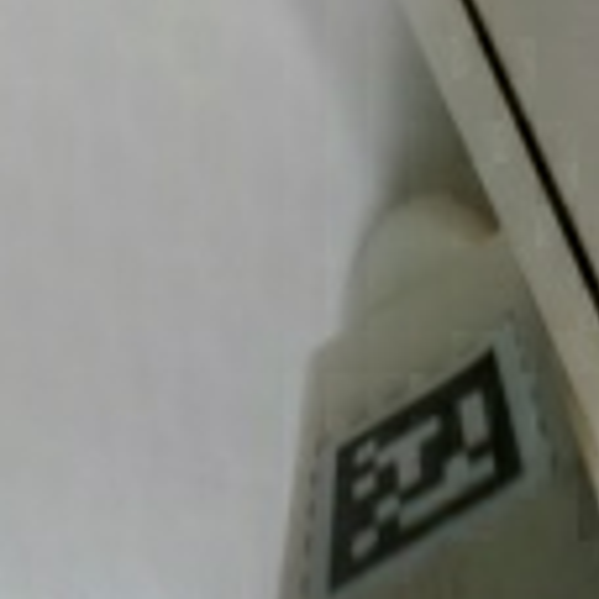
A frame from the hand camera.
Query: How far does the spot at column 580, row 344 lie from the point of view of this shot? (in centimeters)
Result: 11.7cm
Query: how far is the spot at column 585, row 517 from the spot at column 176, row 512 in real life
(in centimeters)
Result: 9.8cm
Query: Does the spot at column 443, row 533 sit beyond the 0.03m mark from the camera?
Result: yep
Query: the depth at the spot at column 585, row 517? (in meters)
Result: 0.068m
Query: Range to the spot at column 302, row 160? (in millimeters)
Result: 142mm
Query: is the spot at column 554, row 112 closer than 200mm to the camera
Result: yep
